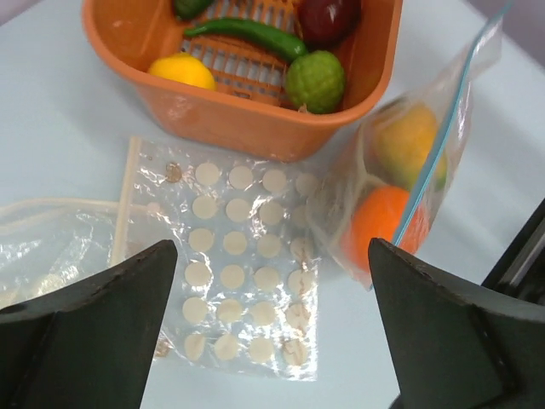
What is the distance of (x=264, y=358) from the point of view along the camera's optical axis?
382 millimetres

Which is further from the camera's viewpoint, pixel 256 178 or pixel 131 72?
pixel 256 178

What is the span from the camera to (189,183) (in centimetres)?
41.8

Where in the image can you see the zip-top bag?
(408, 175)

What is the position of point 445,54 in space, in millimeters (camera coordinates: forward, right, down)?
(511, 268, -228)

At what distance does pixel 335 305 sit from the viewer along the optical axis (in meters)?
0.41

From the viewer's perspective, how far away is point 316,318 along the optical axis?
0.40 metres

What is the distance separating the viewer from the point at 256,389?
376mm

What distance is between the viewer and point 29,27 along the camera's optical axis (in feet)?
1.47

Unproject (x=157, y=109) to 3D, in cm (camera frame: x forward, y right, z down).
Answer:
(34.4, -12.1, -9.6)

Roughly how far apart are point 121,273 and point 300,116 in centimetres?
21.4

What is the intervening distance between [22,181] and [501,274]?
0.63m

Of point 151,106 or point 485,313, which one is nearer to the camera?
point 485,313

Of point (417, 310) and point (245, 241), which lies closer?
point (417, 310)

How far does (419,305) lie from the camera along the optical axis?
0.322ft

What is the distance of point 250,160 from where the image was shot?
426 millimetres

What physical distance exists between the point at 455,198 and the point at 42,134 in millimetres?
556

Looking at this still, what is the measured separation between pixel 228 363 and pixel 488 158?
46.0 cm
